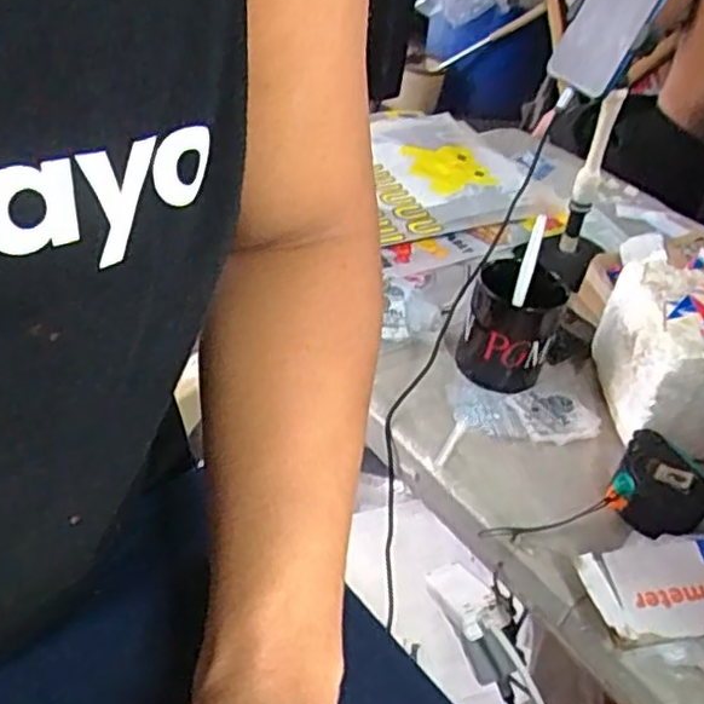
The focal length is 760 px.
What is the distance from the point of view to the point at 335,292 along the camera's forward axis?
34.4cm

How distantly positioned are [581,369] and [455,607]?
271 mm

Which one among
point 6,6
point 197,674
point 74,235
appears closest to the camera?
point 6,6

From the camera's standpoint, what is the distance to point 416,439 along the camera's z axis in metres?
0.647

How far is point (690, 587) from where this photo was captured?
1.771 ft

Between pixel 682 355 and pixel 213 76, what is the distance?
49.2cm

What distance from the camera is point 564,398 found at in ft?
2.335

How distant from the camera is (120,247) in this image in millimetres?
222

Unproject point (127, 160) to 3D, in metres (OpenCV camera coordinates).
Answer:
(-0.063, -0.054, 0.211)

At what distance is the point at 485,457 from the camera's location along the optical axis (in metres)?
0.645

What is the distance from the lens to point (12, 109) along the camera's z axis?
17.9 cm

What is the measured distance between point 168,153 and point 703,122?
168.5 cm

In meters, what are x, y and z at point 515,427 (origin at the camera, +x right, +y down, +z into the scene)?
(0.145, 0.067, 0.679)

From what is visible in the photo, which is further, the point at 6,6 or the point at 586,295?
the point at 586,295

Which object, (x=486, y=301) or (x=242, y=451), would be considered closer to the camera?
(x=242, y=451)

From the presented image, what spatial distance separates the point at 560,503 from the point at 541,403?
0.357 ft

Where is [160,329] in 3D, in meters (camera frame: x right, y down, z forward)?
(-0.069, -0.008, 0.269)

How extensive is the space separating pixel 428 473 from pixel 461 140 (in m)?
0.600

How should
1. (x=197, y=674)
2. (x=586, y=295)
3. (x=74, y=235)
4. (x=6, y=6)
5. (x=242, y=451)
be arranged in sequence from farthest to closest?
(x=586, y=295), (x=242, y=451), (x=197, y=674), (x=74, y=235), (x=6, y=6)

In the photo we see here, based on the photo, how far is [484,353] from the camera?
703mm

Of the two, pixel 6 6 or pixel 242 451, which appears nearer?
pixel 6 6

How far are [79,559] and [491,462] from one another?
1.314ft

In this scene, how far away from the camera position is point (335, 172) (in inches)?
13.13
